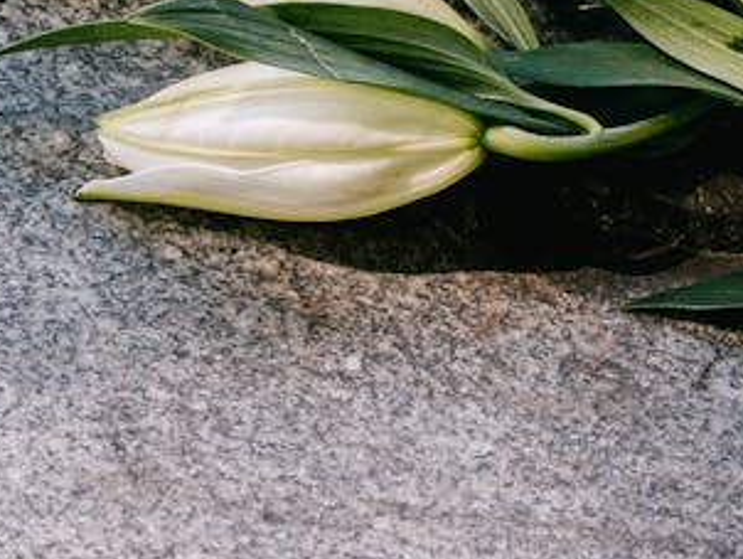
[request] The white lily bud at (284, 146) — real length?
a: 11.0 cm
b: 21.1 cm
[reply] a
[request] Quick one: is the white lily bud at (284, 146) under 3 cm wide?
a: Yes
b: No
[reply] b
